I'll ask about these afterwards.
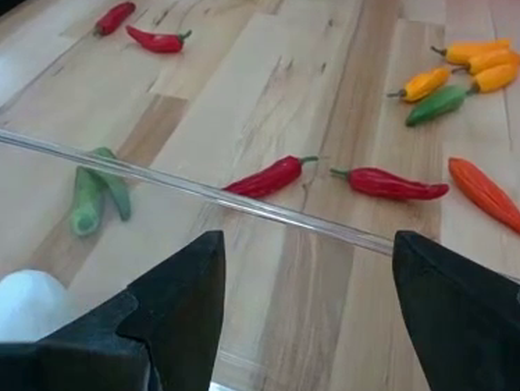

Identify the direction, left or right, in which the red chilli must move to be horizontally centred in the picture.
left
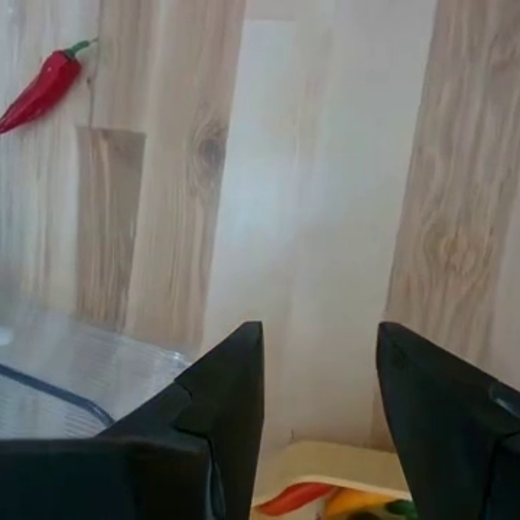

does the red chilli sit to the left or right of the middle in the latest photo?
left
